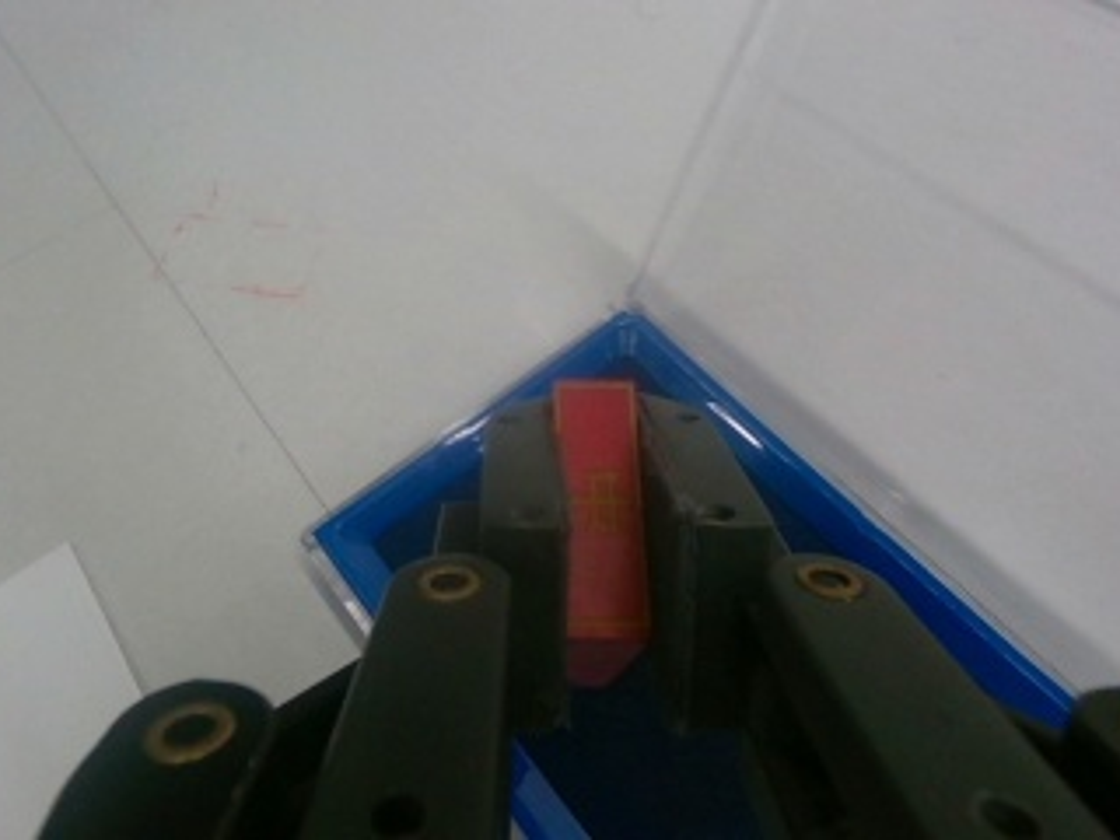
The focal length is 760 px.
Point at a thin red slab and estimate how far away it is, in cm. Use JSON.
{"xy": [600, 526], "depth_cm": 9.5}
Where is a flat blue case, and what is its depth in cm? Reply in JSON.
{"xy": [848, 540], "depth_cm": 13.7}
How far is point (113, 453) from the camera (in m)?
0.17
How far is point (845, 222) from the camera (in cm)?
19.6
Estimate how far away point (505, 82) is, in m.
0.23
